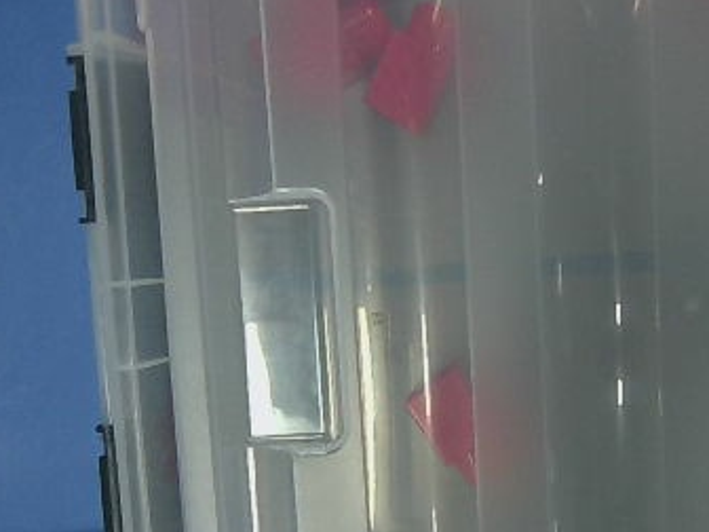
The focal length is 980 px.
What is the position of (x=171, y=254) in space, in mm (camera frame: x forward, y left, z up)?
(322, 57, 3)

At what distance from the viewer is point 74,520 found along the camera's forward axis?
0.515 m

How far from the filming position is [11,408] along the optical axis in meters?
0.517

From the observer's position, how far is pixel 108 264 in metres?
0.308

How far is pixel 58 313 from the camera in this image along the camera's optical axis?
0.511m

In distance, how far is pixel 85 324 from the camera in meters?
0.510

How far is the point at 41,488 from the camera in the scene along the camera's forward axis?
516mm

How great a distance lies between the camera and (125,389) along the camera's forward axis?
310 mm

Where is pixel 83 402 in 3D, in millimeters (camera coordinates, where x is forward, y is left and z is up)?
(511, 135, -69)

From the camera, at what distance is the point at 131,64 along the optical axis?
0.313 metres

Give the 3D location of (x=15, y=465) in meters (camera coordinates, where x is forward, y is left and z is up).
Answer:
(0.517, 0.171, -0.102)

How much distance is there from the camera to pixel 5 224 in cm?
51.3
